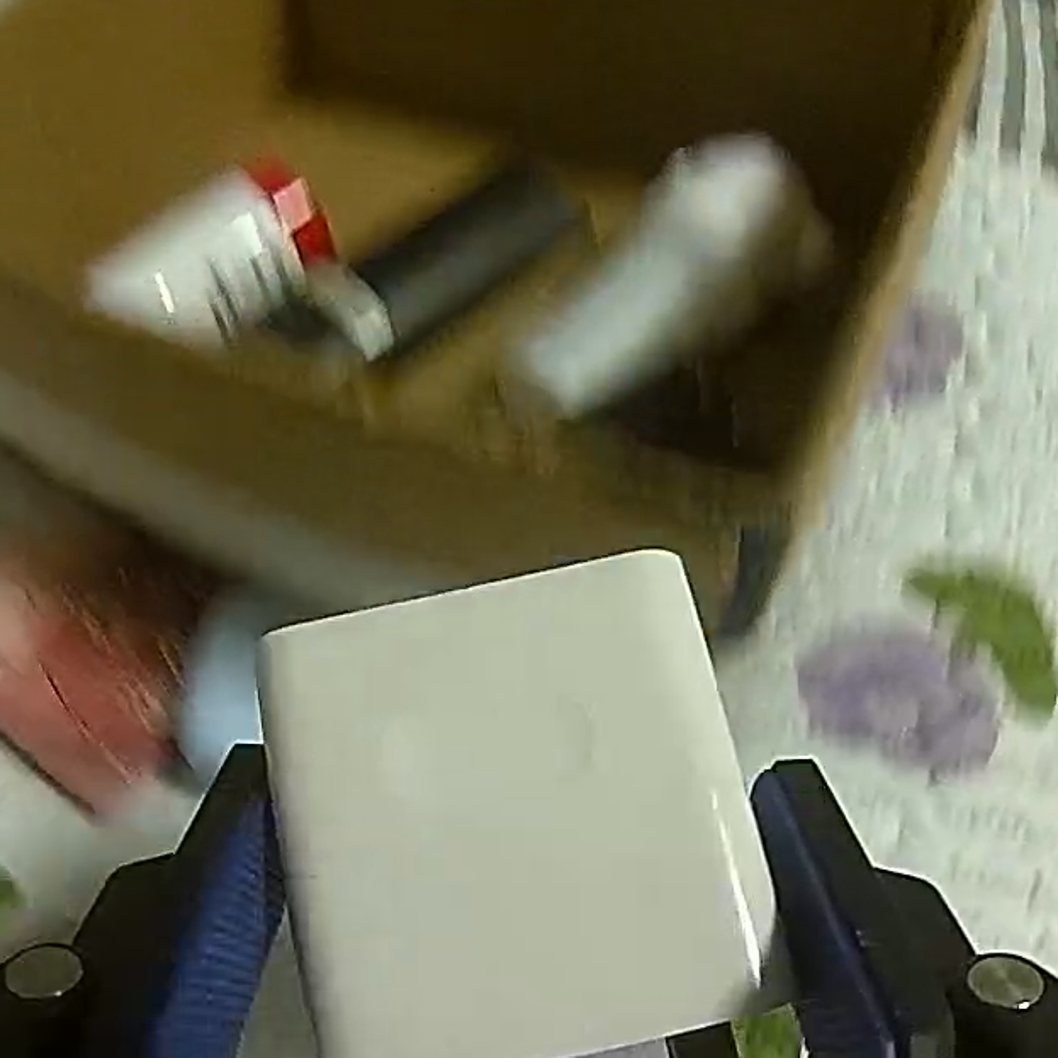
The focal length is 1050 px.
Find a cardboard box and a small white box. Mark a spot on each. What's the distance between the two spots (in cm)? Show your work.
Cardboard box: pixel (379, 7), depth ~ 31.7 cm
Small white box: pixel (522, 849), depth ~ 9.7 cm
Difference across the image ~ 20.3 cm
Depth difference = 31.7 - 9.7 = 22.0 cm
Distance = sqrt(difference across the image**2 + depth difference**2) = sqrt(20.3**2 + 22.0**2) = 29.9 cm
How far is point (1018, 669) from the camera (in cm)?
22.9
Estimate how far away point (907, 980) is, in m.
0.07
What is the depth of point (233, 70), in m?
0.32
